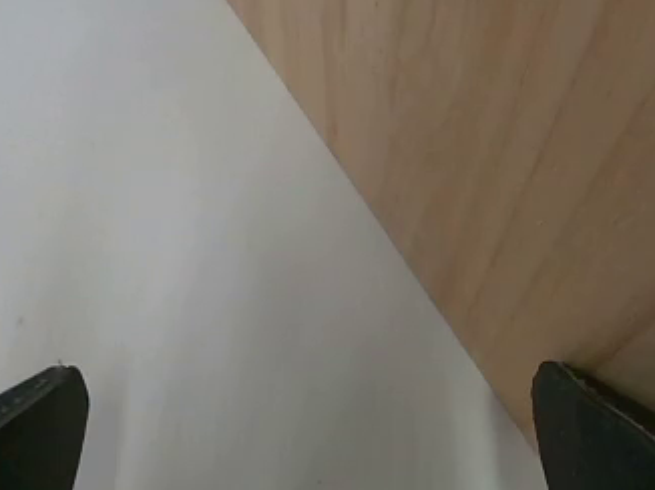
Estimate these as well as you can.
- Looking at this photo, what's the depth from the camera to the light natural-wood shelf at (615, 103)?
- 9.6 cm.
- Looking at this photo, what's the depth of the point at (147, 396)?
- 18.5 cm.
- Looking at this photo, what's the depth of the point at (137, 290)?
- 19.7 cm.
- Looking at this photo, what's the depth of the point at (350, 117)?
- 18.6 cm.
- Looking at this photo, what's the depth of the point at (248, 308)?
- 19.4 cm.
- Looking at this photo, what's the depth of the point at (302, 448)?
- 18.0 cm.
